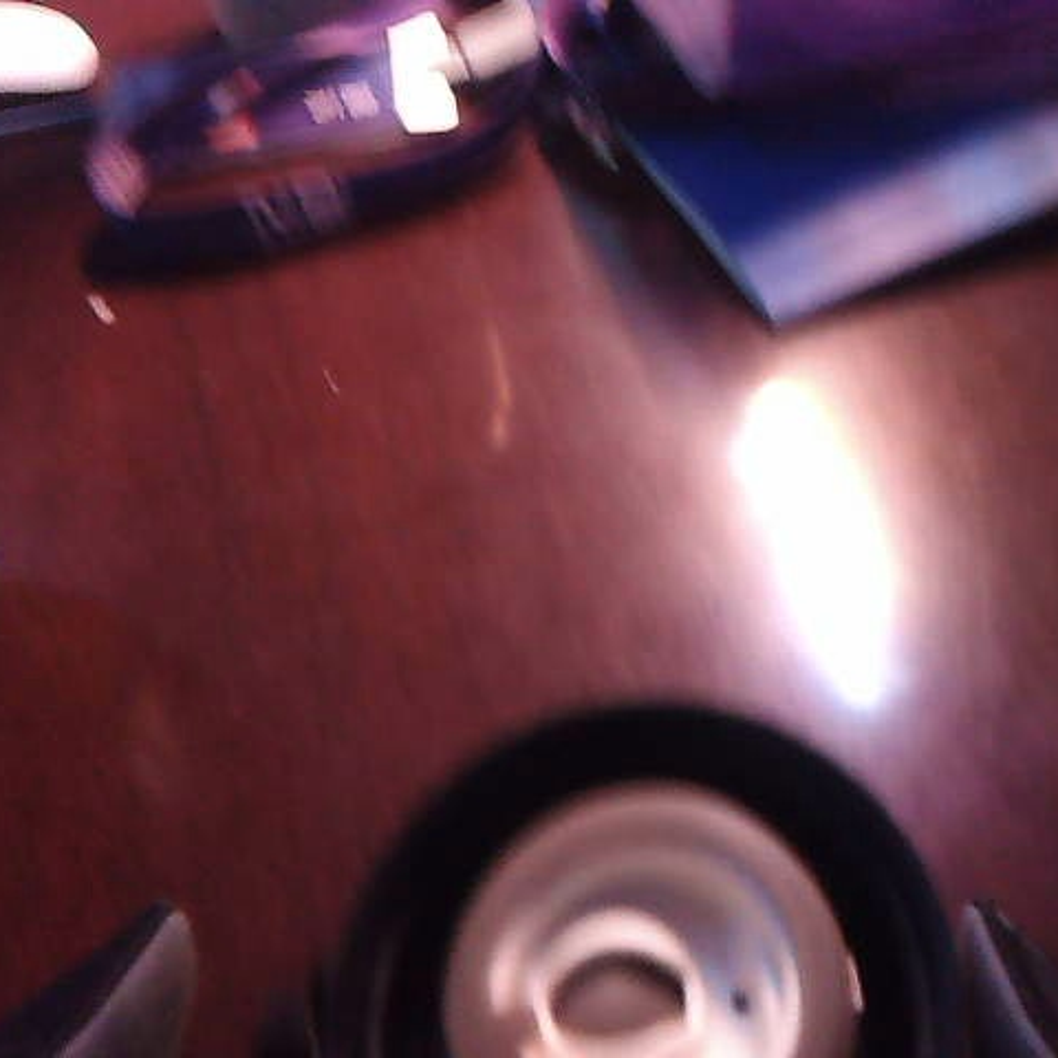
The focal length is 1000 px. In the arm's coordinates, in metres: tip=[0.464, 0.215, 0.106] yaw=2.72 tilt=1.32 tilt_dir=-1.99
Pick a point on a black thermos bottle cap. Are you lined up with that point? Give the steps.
Black thermos bottle cap: pixel (642, 891)
Spot straight below the gripper: (584, 950)
Offset right in the picture ≈ 0.006 m
Offset up in the picture ≈ 0.006 m
Picture right, in the arm's axes = (cos(yaw), sin(yaw)) = (cos(2.72), sin(2.72)) = (-0.912, 0.409)
Picture up, in the arm's axes = (-sin(yaw), cos(yaw)) = (-0.409, -0.912)
Move = offset right × picture right + offset up × picture up = 0.006 × (-0.912, 0.409) + 0.006 × (-0.409, -0.912) = (-0.008, -0.003) m
Target = tip + move = (0.464, 0.215) + (-0.008, -0.003) = (0.456, 0.212) m
Length of the move = √((-0.008)² + (-0.003)²) = 0.009 m
Lined up (within 0.02 m)? 0.009 < 0.02, so yes
